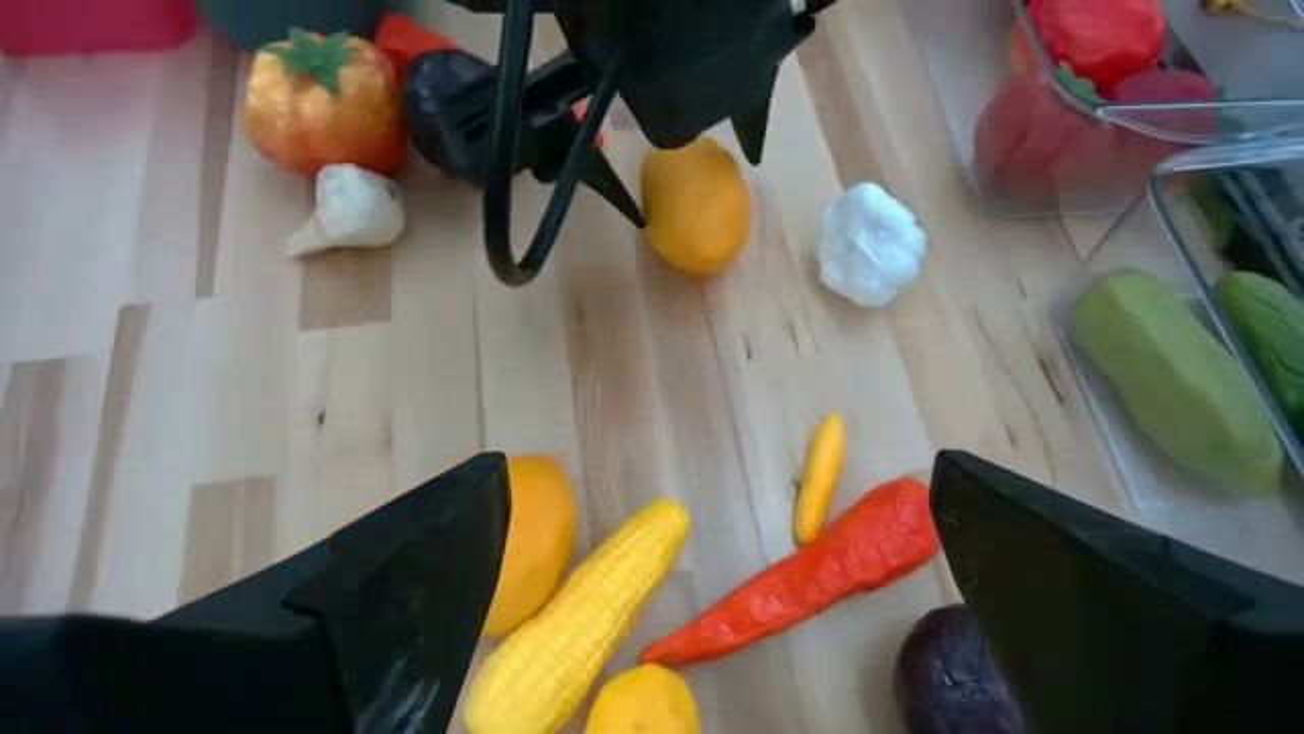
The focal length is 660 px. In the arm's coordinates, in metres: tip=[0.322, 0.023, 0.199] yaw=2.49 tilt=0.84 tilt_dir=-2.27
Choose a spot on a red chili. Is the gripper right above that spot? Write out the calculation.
Red chili: at (818, 571)
Spot straight below the gripper: (659, 625)
Gap right in the image ≈ 0.065 m
Gap up in the image ≈ 0.018 m
Image right, in the arm's axes = (cos(yaw), sin(yaw)) = (cos(2.49), sin(2.49)) = (-0.795, 0.606)
Image up, in the arm's axes = (-sin(yaw), cos(yaw)) = (-0.606, -0.795)
Move = gap right × image right + gap up × image up = 0.065 × (-0.795, 0.606) + 0.018 × (-0.606, -0.795) = (-0.063, 0.025) m
New position = tip + move = (0.322, 0.023) + (-0.063, 0.025) = (0.259, 0.048) m
Length of the move = √((-0.063)² + 0.025²) = 0.068 m
Lined up (within 0.02 m)? 0.068 ≥ 0.02, so no
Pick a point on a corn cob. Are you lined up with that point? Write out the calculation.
Corn cob: at (581, 600)
Spot straight below the gripper: (659, 625)
Gap right in the image ≈ -0.033 m
Gap up in the image ≈ 0.005 m
Image right, in the arm's axes = (cos(yaw), sin(yaw)) = (cos(2.49), sin(2.49)) = (-0.795, 0.606)
Image up, in the arm's axes = (-sin(yaw), cos(yaw)) = (-0.606, -0.795)
Move = gap right × image right + gap up × image up = -0.033 × (-0.795, 0.606) + 0.005 × (-0.606, -0.795) = (0.023, -0.024) m
New position = tip + move = (0.322, 0.023) + (0.023, -0.024) = (0.345, -0.001) m
Length of the move = √(0.023² + (-0.024)²) = 0.033 m
Lined up (within 0.02 m)? 0.033 ≥ 0.02, so no
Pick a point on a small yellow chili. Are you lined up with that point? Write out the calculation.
Small yellow chili: at (820, 474)
Spot straight below the gripper: (659, 625)
Gap right in the image ≈ 0.076 m
Gap up in the image ≈ 0.067 m
Image right, in the arm's axes = (cos(yaw), sin(yaw)) = (cos(2.49), sin(2.49)) = (-0.795, 0.606)
Image up, in the arm's axes = (-sin(yaw), cos(yaw)) = (-0.606, -0.795)
Move = gap right × image right + gap up × image up = 0.076 × (-0.795, 0.606) + 0.067 × (-0.606, -0.795) = (-0.101, -0.007) m
New position = tip + move = (0.322, 0.023) + (-0.101, -0.007) = (0.221, 0.016) m
Length of the move = √((-0.101)² + (-0.007)²) = 0.101 m
Lined up (within 0.02 m)? 0.101 ≥ 0.02, so no
